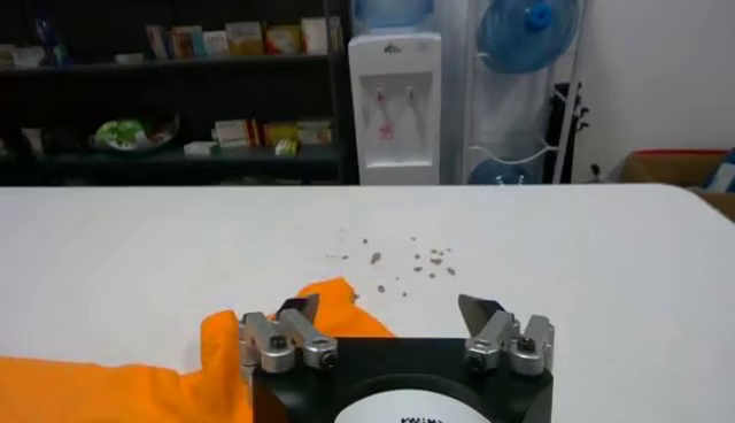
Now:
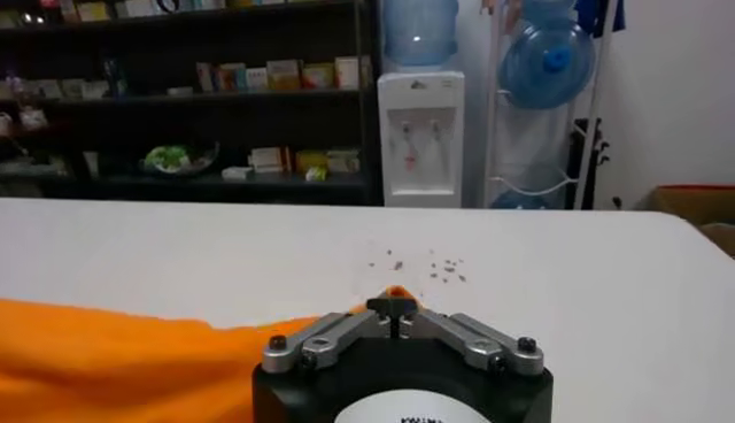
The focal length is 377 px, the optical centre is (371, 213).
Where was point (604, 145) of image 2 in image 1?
[584, 110]
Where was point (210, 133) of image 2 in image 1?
[168, 105]
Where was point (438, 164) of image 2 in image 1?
[414, 134]
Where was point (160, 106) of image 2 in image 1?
[109, 75]
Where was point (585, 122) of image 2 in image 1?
[565, 86]
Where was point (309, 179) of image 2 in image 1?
[279, 153]
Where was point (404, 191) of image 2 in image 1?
[380, 163]
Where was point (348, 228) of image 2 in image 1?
[317, 212]
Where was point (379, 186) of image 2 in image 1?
[353, 160]
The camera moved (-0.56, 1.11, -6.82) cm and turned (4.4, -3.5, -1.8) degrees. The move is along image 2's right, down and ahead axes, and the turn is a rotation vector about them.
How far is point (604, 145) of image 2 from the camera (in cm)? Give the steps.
Same point in image 1: (584, 110)
Lens distortion: small
Corrected for the turn = (584, 110) rotated by (-4.4, 3.5, 1.8) degrees = (614, 144)
Parallax in x = 614 - 604 = 10 px
Pixels from centre = 614 - 371 = 243 px
Depth = (focal length × move right - pixels from centre × move ahead) / parallax = (377 × (-0.56) - 243 × (-6.82)) / 10 = (-211.12 - (-1657.26)) / 10 = 1446.14 / 10 = 144.6 cm
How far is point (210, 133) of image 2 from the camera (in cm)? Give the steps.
Same point in image 1: (168, 105)
Lens distortion: small
Corrected for the turn = (168, 105) rotated by (-4.4, 3.5, 1.8) degrees = (203, 133)
Parallax in x = 203 - 210 = -7 px, too small to triangulate
Depth by eye ≈ 190.9 cm
